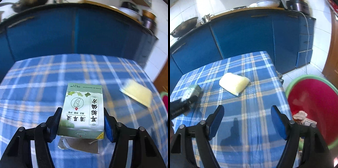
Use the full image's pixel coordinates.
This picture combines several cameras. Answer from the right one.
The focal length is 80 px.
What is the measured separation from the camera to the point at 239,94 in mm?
197

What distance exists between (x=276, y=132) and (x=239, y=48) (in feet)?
1.951

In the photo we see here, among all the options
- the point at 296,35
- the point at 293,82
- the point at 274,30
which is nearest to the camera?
the point at 293,82

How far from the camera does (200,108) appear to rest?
18.3cm

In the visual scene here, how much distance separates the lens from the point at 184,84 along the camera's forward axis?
0.298m

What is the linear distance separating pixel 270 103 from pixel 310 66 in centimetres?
129.5

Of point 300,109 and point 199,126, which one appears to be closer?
point 199,126

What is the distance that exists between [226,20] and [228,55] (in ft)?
0.908

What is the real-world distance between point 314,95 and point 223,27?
2.117ft

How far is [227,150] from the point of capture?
0.104 m

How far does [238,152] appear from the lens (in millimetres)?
101

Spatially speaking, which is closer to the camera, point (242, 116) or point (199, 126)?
point (199, 126)

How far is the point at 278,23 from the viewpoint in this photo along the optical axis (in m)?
0.523

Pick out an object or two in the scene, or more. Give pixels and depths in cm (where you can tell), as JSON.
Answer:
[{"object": "blue plaid cloth", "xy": [249, 64], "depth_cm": 28.2}, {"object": "yellow sponge", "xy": [235, 83], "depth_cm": 19.1}, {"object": "wooden door", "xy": [337, 54]}]

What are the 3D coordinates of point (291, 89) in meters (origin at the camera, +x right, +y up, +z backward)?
(0.109, -0.015, -0.211)

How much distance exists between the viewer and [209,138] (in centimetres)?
5.5

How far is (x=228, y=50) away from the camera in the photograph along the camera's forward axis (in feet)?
1.779

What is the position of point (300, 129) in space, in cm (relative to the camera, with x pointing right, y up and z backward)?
(5.2, -4.8, -6.4)
